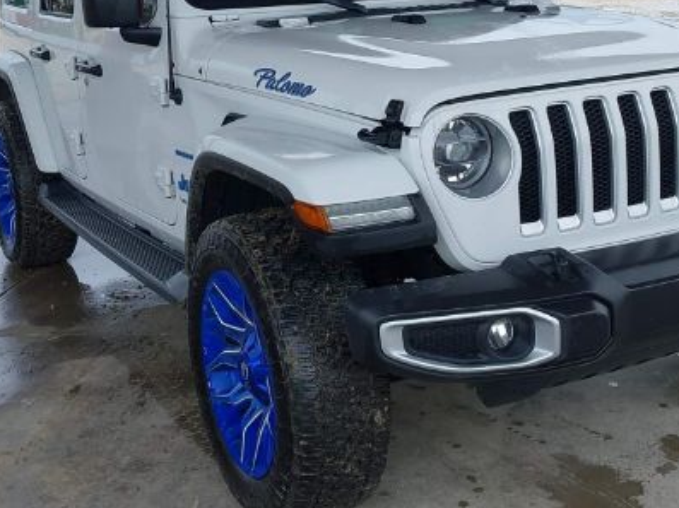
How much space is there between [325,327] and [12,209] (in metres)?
3.62

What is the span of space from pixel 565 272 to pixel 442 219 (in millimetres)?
354

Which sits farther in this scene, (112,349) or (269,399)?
(112,349)

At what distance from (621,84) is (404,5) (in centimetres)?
133

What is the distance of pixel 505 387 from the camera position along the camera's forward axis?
121 inches

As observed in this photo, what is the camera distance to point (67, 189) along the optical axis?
18.4 ft

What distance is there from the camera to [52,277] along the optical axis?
20.1ft

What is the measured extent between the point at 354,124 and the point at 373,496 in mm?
1219

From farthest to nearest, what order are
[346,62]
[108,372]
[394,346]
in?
[108,372], [346,62], [394,346]

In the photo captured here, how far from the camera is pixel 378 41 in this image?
3.64 m

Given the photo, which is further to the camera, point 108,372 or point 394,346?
point 108,372

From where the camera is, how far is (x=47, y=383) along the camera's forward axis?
4.72 meters

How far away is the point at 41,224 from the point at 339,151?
3167 millimetres

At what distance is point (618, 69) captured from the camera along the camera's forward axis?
3.17 metres

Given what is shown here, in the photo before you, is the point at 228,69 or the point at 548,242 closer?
the point at 548,242

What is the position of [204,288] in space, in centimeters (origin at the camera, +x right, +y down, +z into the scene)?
(-41, 10, 350)

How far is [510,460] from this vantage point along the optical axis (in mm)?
3820

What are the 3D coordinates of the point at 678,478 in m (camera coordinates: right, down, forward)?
(1.08, 0.71, 3.65)

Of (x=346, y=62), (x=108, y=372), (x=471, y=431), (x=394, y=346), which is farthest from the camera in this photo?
(x=108, y=372)

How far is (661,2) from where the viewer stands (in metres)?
22.8

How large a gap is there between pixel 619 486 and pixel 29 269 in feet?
12.2

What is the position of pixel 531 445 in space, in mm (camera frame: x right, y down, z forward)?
(658, 653, 3925)

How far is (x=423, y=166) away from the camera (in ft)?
9.77
